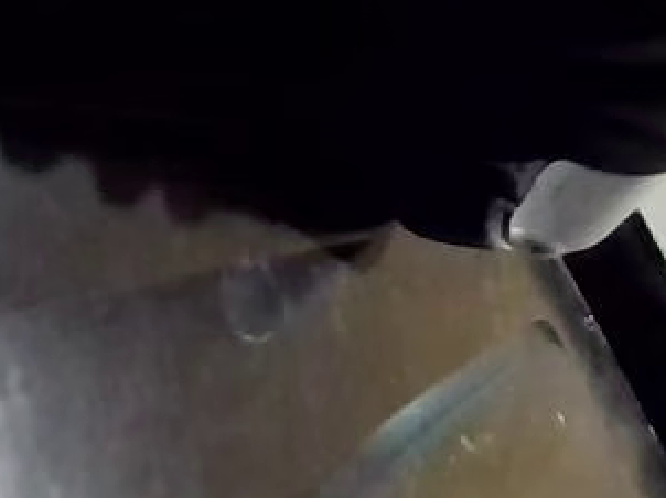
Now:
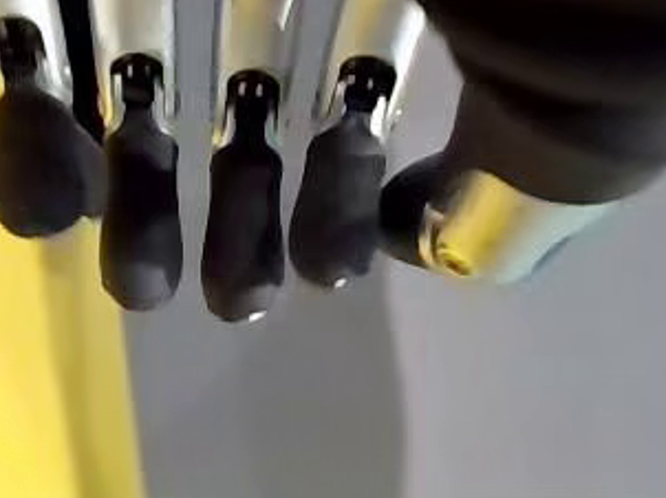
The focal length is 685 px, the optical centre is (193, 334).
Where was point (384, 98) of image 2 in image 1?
moved
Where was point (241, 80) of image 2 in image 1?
moved
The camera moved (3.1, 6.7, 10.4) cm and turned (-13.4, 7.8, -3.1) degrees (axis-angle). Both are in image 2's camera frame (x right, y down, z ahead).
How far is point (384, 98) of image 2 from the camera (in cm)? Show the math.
Match in image 1: it moved, so can't triangulate
Depth ≈ 11.2 cm
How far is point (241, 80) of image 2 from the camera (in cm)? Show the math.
Match in image 1: it moved, so can't triangulate
Depth ≈ 11.8 cm
